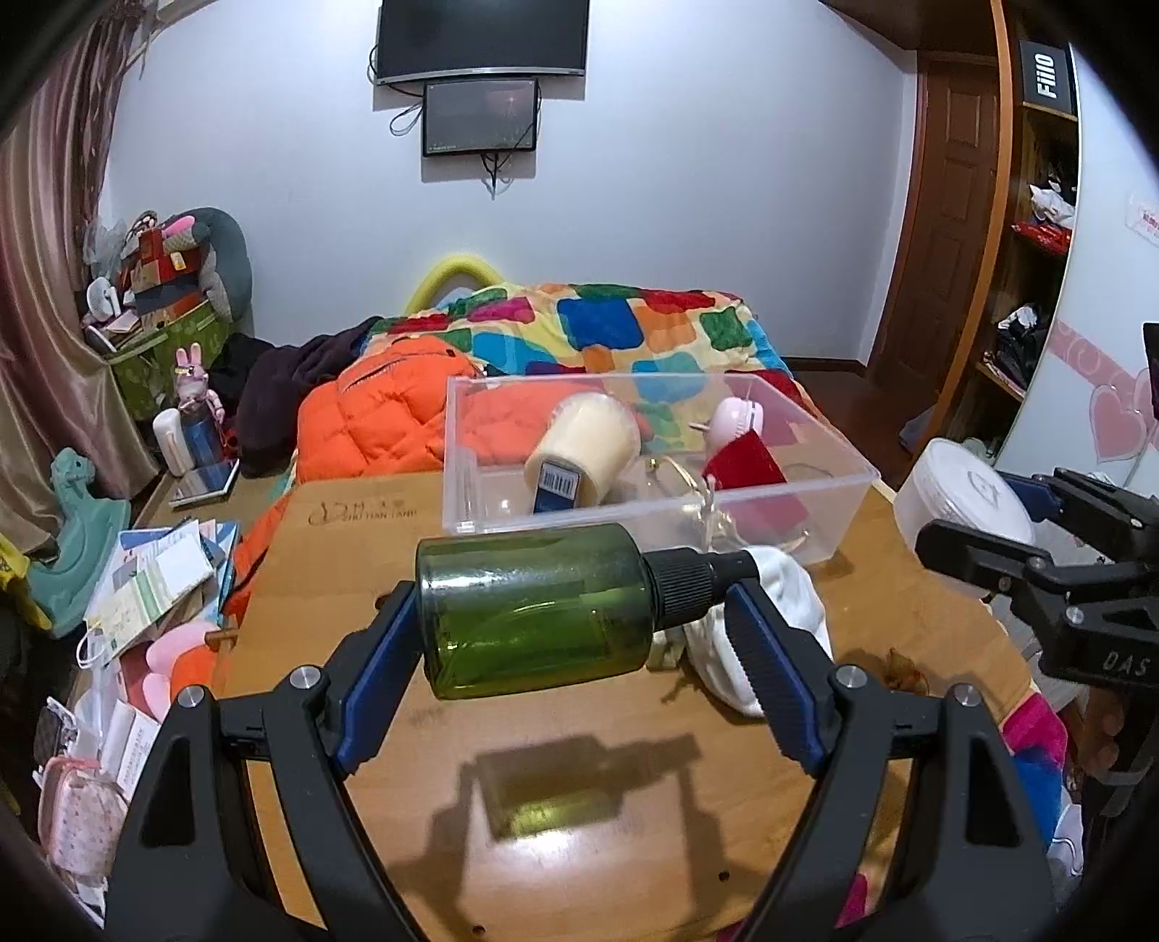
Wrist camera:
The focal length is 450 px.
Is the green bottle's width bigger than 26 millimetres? yes
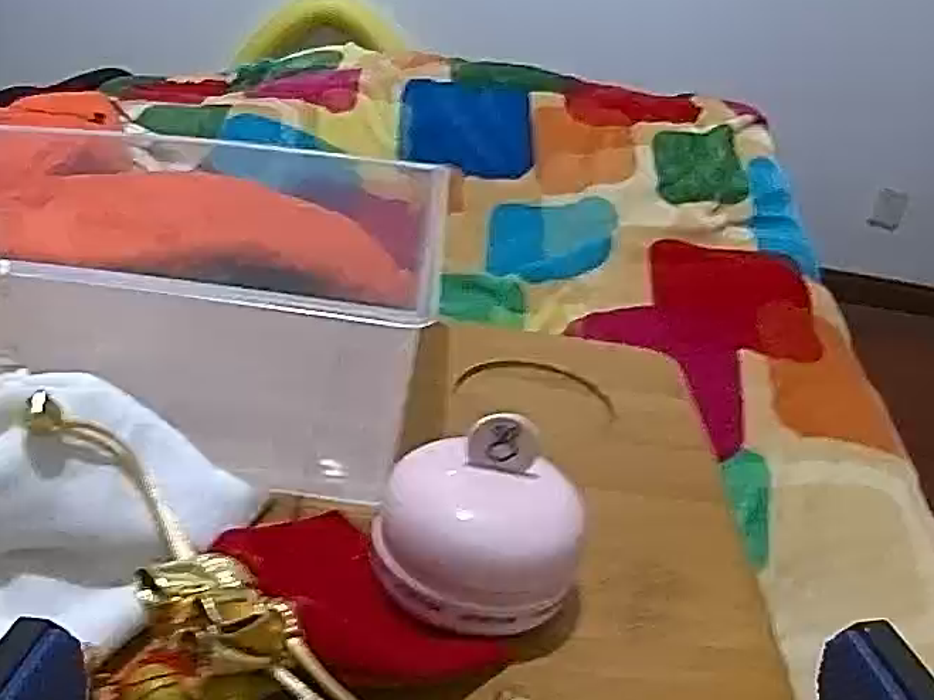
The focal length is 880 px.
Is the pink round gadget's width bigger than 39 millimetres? yes
